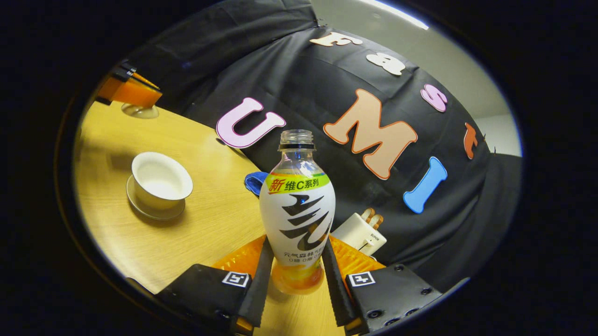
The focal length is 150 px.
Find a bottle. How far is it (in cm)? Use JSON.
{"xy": [297, 201], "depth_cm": 9.1}
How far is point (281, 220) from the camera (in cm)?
9.4
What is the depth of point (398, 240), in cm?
55.3
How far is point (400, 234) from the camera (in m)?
0.556
